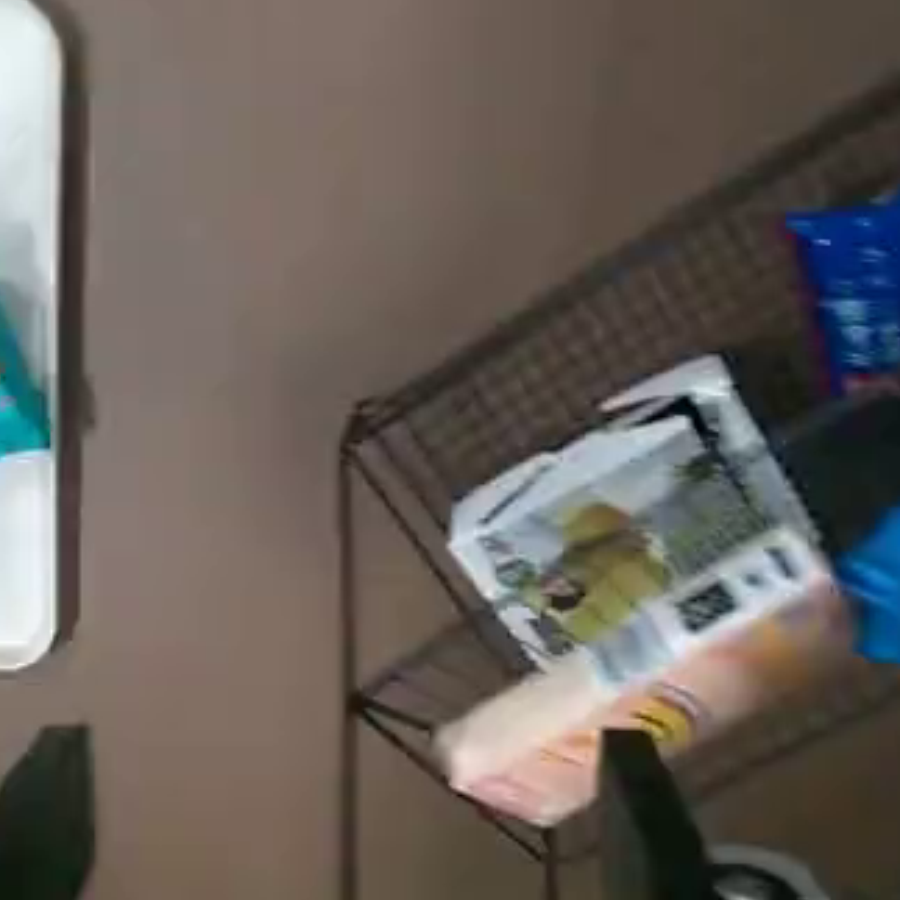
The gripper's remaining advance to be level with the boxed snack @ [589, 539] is 359 mm.
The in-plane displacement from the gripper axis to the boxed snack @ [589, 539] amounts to 93 mm to the right and 65 mm down.
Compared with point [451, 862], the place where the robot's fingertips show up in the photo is higher.
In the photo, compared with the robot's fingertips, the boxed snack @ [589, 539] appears higher.
